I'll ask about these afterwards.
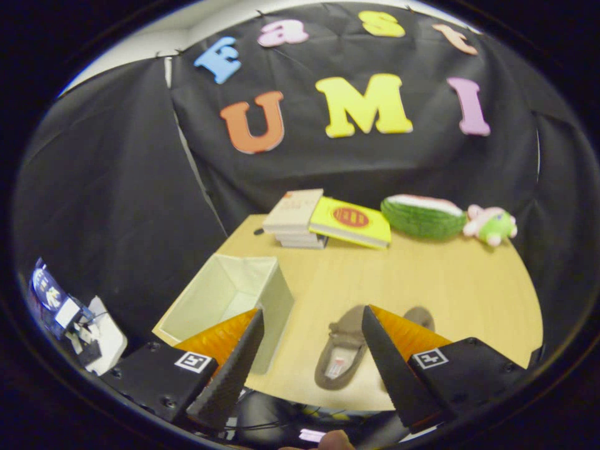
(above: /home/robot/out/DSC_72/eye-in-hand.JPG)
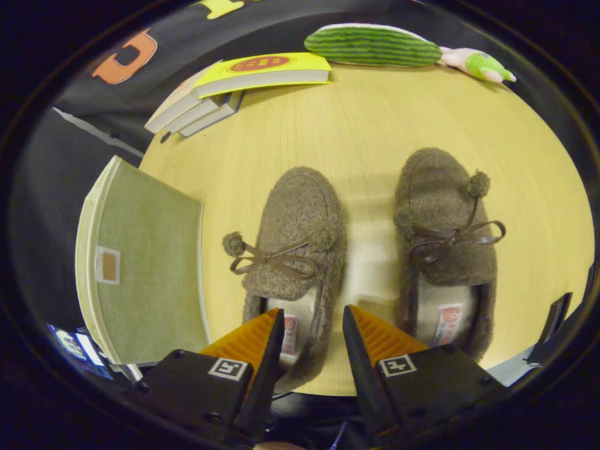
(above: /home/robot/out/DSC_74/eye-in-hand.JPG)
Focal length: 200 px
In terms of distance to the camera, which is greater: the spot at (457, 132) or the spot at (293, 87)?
the spot at (293, 87)

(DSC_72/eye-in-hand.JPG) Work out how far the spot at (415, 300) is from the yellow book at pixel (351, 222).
33.6 cm

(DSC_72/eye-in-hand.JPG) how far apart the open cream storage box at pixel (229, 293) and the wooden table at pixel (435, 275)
56.2 cm

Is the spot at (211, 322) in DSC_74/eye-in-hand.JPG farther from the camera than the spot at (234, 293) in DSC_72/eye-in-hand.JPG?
no

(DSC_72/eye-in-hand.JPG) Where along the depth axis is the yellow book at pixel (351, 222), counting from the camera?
63.0 cm

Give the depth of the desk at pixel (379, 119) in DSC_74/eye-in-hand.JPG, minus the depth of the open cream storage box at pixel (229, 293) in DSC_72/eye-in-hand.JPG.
-27.4 cm

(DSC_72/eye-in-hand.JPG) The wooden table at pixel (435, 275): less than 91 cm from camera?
yes

